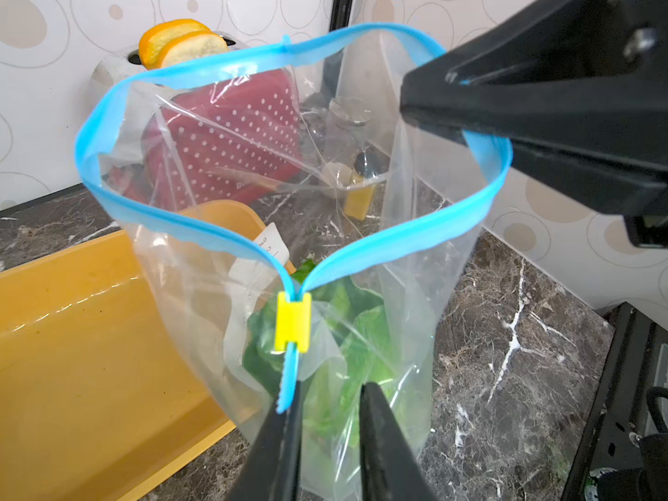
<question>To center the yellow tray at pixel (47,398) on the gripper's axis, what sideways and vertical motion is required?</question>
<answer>left 11.3 inches; down 8.0 inches</answer>
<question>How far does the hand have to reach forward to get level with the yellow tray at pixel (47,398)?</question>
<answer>5.6 inches</answer>
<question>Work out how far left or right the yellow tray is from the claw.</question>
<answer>left 11.3 inches</answer>
